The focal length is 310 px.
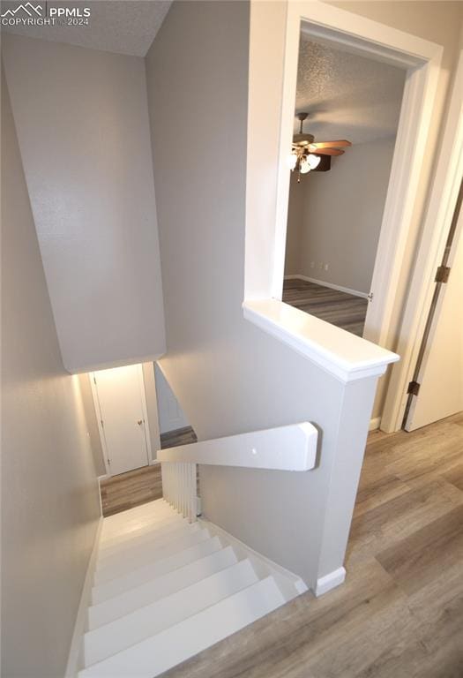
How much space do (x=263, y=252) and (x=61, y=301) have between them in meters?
2.07

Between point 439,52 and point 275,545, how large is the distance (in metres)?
2.37

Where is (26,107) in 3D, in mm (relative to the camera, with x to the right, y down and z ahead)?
(-1412, -1598, 2160)

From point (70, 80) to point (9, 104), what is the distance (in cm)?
46

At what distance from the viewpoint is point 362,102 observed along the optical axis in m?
3.45

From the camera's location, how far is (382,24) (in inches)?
49.6

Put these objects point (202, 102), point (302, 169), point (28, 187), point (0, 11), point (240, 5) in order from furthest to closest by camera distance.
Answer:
1. point (302, 169)
2. point (28, 187)
3. point (0, 11)
4. point (202, 102)
5. point (240, 5)

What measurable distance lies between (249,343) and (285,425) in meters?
0.39

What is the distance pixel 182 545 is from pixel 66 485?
2.88 feet

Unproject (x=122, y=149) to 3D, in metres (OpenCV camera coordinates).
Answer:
(-0.87, -1.51, 2.49)

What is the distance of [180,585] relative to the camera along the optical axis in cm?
157

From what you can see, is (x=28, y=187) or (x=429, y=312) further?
(x=28, y=187)

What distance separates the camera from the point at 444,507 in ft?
5.15

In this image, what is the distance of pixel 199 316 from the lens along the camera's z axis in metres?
2.04

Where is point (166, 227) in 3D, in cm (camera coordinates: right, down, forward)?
(-52, -89, 250)

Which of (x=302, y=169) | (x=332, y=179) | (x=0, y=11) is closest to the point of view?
(x=0, y=11)

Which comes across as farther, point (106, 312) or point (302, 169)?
point (302, 169)

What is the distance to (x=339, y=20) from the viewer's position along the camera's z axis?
116cm

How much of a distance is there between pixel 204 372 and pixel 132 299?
49.6 inches

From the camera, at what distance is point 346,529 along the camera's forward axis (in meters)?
1.14

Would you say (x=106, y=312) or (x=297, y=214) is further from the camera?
(x=297, y=214)

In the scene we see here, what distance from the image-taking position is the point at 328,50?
2.30 metres

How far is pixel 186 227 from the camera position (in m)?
2.01
